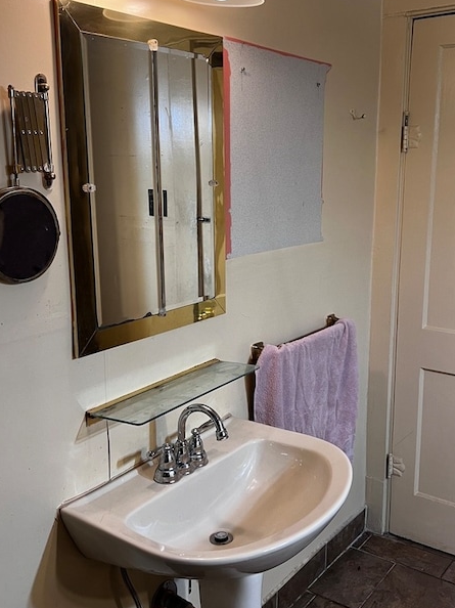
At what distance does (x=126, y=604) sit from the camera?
5.09 feet

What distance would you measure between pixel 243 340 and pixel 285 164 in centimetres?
55

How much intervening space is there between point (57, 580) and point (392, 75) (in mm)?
1964

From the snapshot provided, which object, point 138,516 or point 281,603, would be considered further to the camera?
point 281,603

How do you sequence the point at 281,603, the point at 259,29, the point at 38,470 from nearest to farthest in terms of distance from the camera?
the point at 38,470 → the point at 259,29 → the point at 281,603

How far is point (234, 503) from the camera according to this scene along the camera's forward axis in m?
1.61

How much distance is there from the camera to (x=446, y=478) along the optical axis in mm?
2444

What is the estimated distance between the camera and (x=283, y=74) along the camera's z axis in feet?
6.04

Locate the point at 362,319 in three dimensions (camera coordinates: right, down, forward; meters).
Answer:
(0.53, 0.06, 2.44)

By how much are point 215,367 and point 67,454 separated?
0.49 m

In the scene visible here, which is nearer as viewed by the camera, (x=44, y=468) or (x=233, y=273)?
(x=44, y=468)

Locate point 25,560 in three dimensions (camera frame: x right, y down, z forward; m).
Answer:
(-0.41, 0.52, 1.29)

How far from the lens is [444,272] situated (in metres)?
2.32

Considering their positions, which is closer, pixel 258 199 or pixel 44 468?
pixel 44 468

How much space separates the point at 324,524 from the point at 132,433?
0.50 meters

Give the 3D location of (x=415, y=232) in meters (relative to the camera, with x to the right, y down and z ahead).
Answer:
(0.71, -0.27, 2.35)

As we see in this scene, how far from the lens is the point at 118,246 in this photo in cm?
139

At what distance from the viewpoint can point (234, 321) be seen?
5.88 feet

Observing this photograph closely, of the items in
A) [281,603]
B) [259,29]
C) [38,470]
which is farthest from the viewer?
[281,603]

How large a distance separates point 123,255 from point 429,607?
5.56 ft

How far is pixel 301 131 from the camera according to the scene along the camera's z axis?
1.94m

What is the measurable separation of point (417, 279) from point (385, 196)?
0.34 meters

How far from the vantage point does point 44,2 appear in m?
1.18
